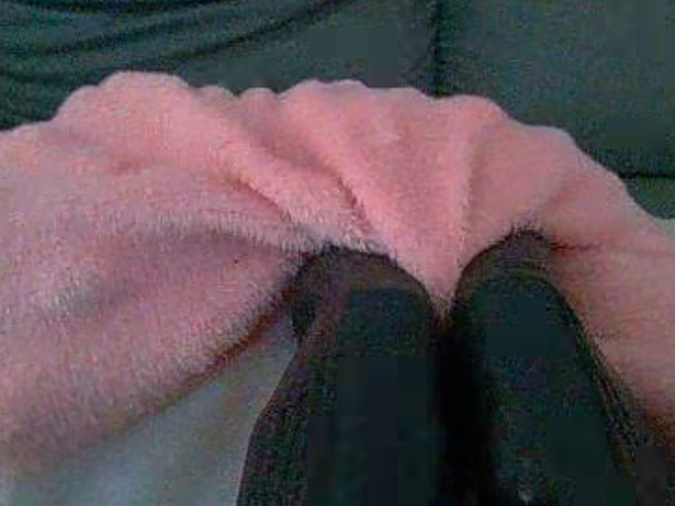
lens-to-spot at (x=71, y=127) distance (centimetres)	12.6
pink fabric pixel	(x=146, y=226)
